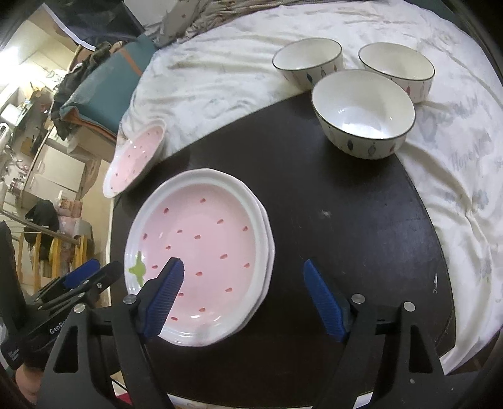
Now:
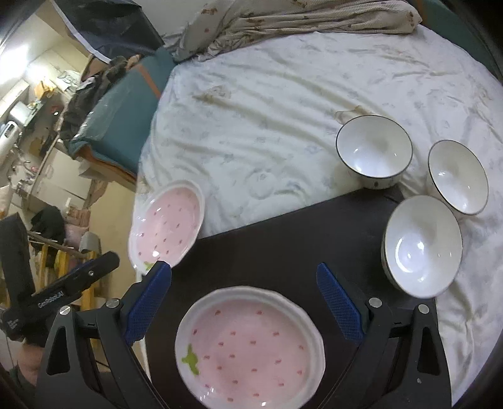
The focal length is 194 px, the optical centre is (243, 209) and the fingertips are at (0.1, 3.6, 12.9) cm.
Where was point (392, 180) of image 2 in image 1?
[322, 70]
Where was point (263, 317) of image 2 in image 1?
[207, 204]
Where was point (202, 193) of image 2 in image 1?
[166, 125]
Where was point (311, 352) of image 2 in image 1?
[255, 231]
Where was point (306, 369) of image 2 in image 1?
[252, 257]
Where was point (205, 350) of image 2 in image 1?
[154, 257]
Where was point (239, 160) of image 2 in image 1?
[199, 98]
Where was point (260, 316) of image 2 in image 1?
[204, 203]
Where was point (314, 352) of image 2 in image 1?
[258, 231]
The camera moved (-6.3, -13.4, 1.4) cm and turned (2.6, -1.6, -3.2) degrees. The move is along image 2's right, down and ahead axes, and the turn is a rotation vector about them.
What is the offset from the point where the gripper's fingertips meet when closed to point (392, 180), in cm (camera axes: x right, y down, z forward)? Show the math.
Match in image 1: (322, 70)
Lens distortion: too large to triangulate
Depth by eye ≈ 18.9 cm
Right of the camera ≈ 18.6 cm
Down from the camera ≈ -3.7 cm
From the fingertips = (right, down, depth) − fingertips = (18.6, -3.7, 18.9) − (0.1, 3.6, 12.9) = (18.5, -7.3, 6.0) cm
Is that point where the fingertips would close? no
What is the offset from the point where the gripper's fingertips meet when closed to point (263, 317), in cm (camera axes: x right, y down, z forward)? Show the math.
Match in image 1: (207, 204)
Lens distortion: too large to triangulate
Depth by eye ≈ 21.9 cm
Right of the camera ≈ 2.6 cm
Down from the camera ≈ 13.7 cm
From the fingertips = (right, down, depth) − fingertips = (2.6, 13.7, 21.9) − (0.1, 3.6, 12.9) = (2.5, 10.1, 9.0) cm
Is that point where the fingertips would close? no
